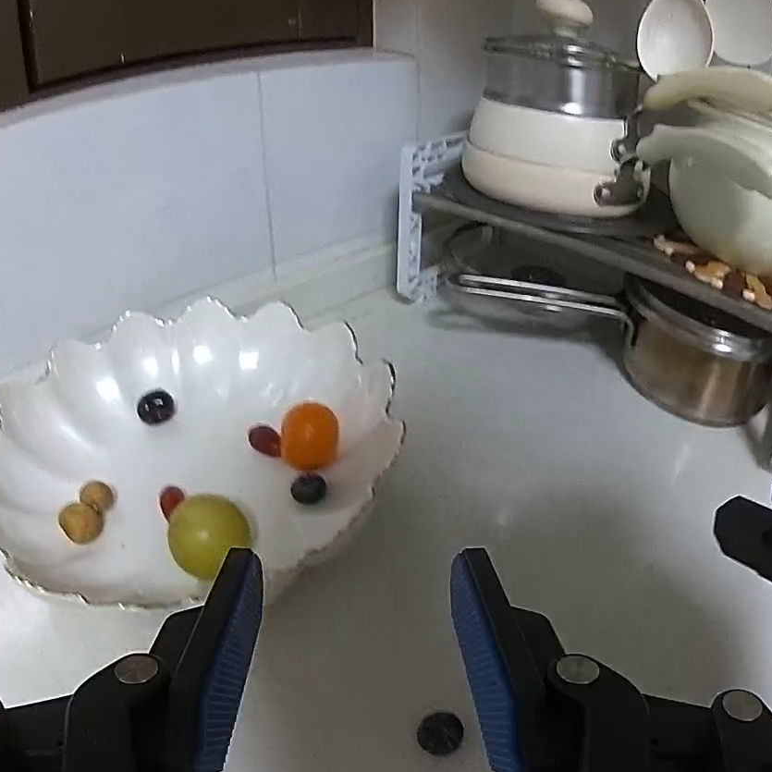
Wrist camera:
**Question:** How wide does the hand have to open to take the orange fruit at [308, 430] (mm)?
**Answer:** 37 mm.

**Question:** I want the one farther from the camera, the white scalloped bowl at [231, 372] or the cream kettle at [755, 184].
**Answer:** The white scalloped bowl.

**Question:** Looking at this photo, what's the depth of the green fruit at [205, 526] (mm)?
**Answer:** 299 mm.

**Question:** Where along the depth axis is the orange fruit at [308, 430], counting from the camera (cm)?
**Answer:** 36.3 cm.

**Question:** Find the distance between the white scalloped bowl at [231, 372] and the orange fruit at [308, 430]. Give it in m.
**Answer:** 0.117 m.

